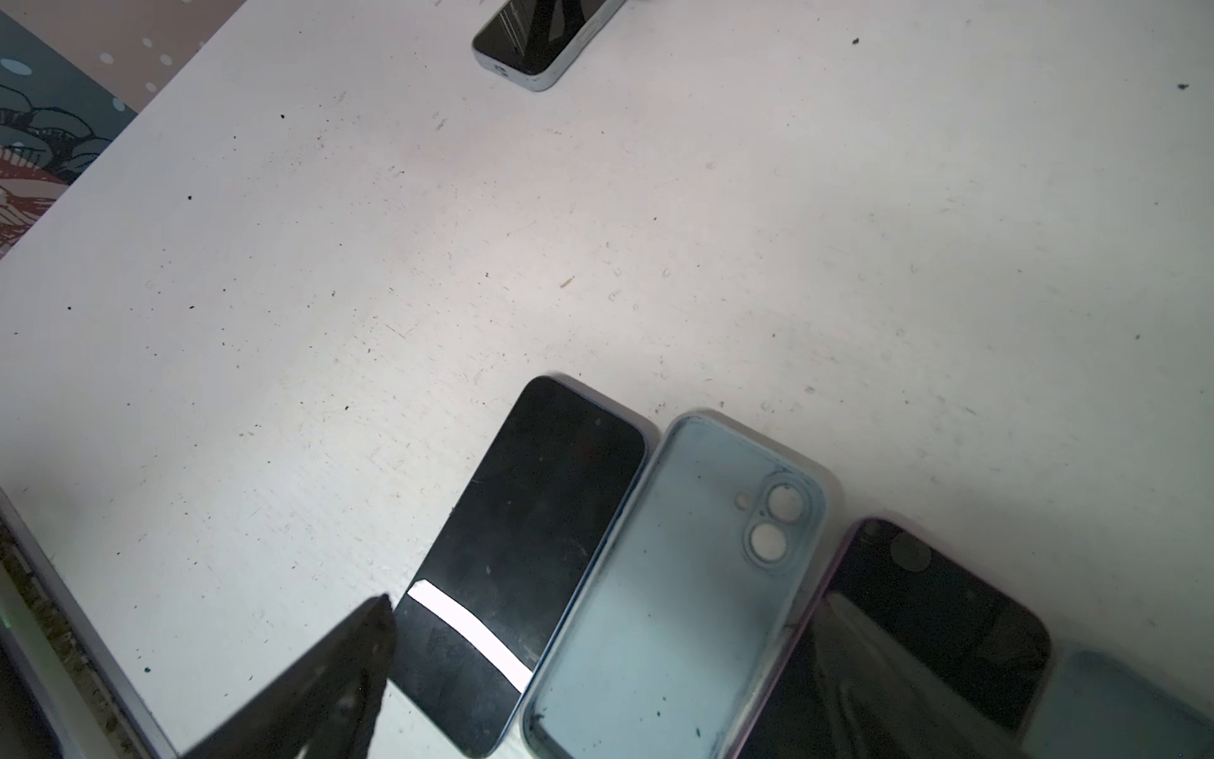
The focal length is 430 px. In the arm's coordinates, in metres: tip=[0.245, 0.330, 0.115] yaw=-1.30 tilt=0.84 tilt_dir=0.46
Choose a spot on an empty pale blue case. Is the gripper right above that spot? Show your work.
Empty pale blue case: pixel (671, 592)
Where the gripper would land: (648, 578)
Error right in the picture ≈ 0.010 m
Error up in the picture ≈ -0.005 m
Picture right, in the arm's axes = (cos(yaw), sin(yaw)) = (cos(-1.30), sin(-1.30)) = (0.267, -0.964)
Picture up, in the arm's axes = (-sin(yaw), cos(yaw)) = (0.964, 0.267)
Move = error right × picture right + error up × picture up = 0.010 × (0.267, -0.964) + (-0.005) × (0.964, 0.267) = (-0.002, -0.011) m
Goal = tip + move = (0.245, 0.330) + (-0.002, -0.011) = (0.243, 0.319) m
Distance to move = √((-0.002)² + (-0.011)²) = 0.011 m
Lined up (within 0.02 m)? 0.011 < 0.02, so yes
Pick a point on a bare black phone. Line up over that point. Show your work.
Bare black phone: pixel (538, 546)
Where the gripper would land: (648, 578)
Error right in the picture ≈ -0.049 m
Error up in the picture ≈ 0.013 m
Picture right, in the arm's axes = (cos(yaw), sin(yaw)) = (cos(-1.30), sin(-1.30)) = (0.267, -0.964)
Picture up, in the arm's axes = (-sin(yaw), cos(yaw)) = (0.964, 0.267)
Move = error right × picture right + error up × picture up = -0.049 × (0.267, -0.964) + 0.013 × (0.964, 0.267) = (-0.001, 0.051) m
Goal = tip + move = (0.245, 0.330) + (-0.001, 0.051) = (0.244, 0.381) m
Distance to move = √((-0.001)² + 0.051²) = 0.051 m
Lined up already (within 0.02 m)? 0.051 ≥ 0.02, so no
